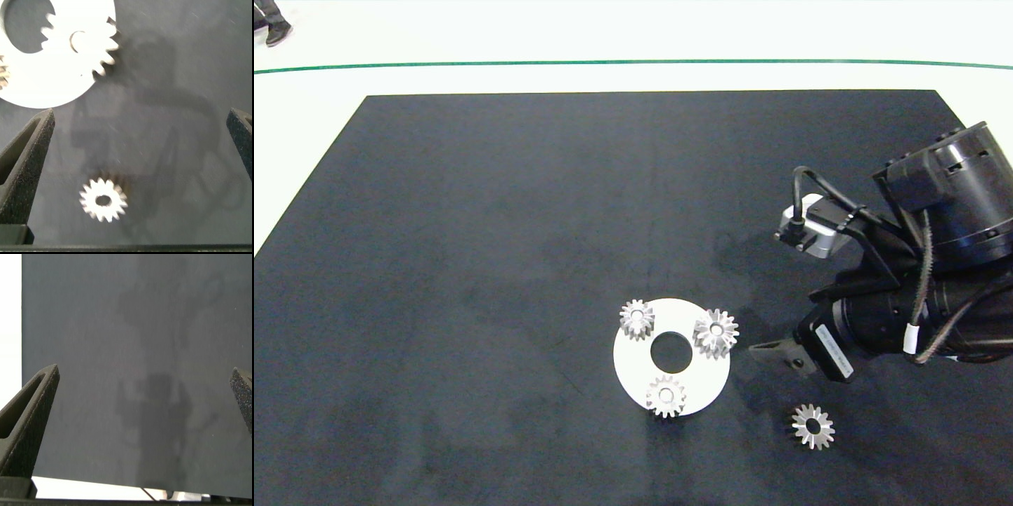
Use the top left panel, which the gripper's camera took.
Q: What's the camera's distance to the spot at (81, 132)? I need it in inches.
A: About 8.2 in.
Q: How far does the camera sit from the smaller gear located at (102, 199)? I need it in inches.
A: About 8.3 in.
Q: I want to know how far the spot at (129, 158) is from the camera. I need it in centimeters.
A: About 21.1 cm.
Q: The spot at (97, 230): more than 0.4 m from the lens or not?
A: No.
